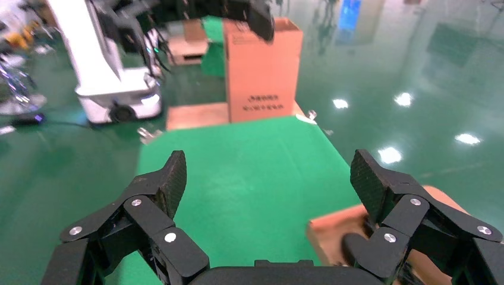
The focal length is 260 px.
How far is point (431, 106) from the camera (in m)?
2.115
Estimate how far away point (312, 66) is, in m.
2.708
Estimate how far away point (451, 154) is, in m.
1.662
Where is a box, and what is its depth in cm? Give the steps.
Location: (261, 62)
Edges: (226, 71), (298, 68)
Size in the image = √((298 − 226)² + (71 − 68)²) = 72 px
Physical size ≈ 40.3 cm
Distance from the camera = focal length × physical size / size in the image = 260 × 40.3 / 72 = 145.5 cm
